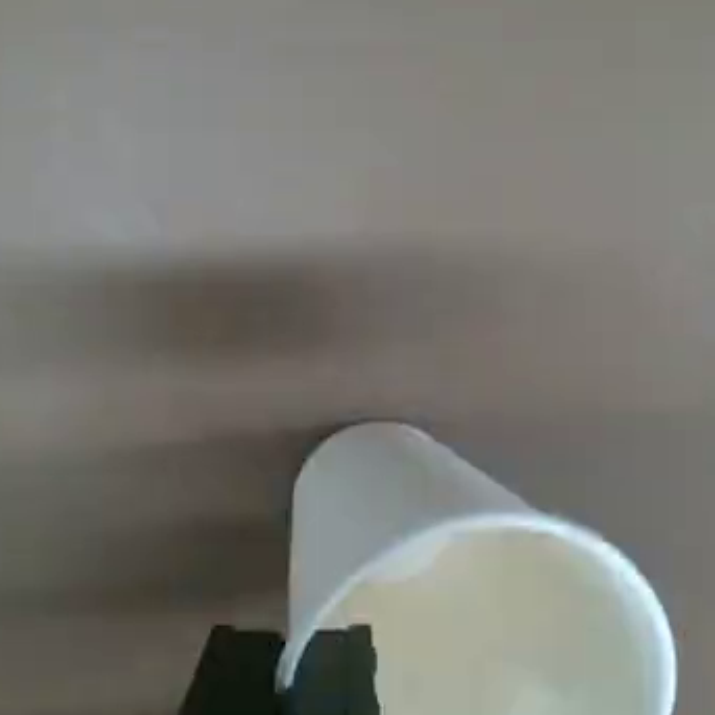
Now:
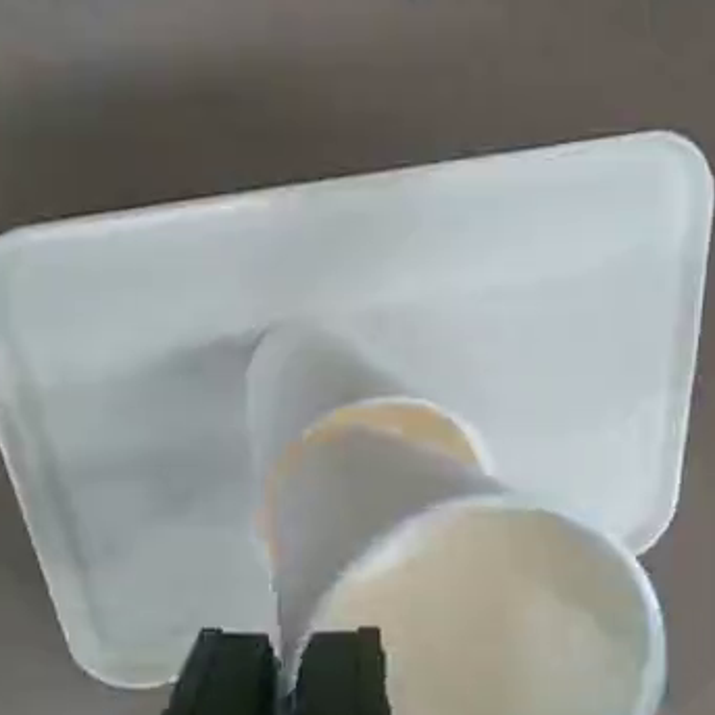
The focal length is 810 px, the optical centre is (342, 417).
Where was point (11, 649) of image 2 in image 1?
out of view
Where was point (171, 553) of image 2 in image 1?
out of view
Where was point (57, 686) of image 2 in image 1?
out of view
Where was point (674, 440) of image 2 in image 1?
out of view
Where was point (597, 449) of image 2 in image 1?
out of view
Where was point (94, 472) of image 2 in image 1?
out of view
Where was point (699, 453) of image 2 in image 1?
out of view
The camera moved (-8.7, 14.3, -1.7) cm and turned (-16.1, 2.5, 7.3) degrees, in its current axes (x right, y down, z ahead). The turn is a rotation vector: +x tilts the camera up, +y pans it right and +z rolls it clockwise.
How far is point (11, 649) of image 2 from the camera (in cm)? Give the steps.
Match in image 1: out of view, so can't triangulate
Depth by eye ≈ 36.2 cm
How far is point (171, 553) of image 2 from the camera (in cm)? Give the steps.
Match in image 1: out of view, so can't triangulate
Depth by eye ≈ 35.5 cm
